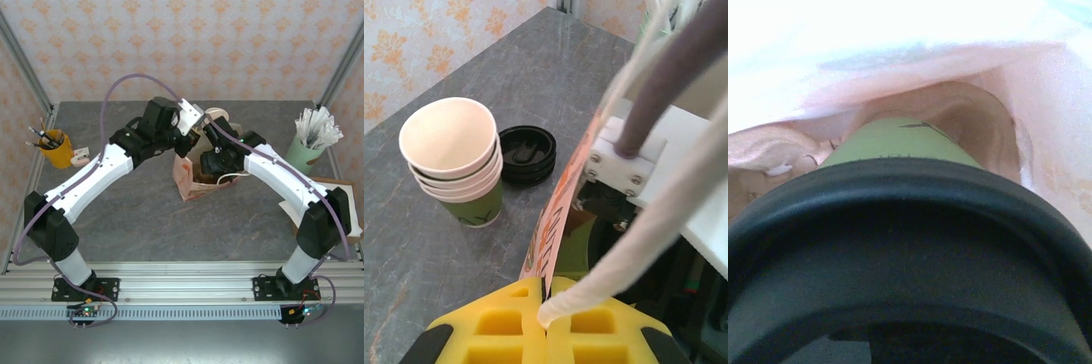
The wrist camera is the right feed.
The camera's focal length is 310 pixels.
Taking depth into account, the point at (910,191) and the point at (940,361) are 0.026 m apart.
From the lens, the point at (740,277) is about 0.060 m away.
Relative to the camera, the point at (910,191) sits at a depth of 0.053 m.
